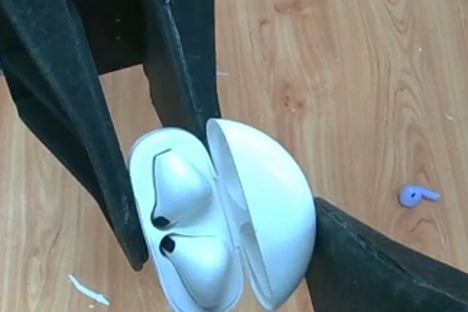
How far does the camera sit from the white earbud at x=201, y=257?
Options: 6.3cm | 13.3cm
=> 13.3cm
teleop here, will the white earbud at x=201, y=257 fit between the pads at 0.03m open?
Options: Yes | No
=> Yes
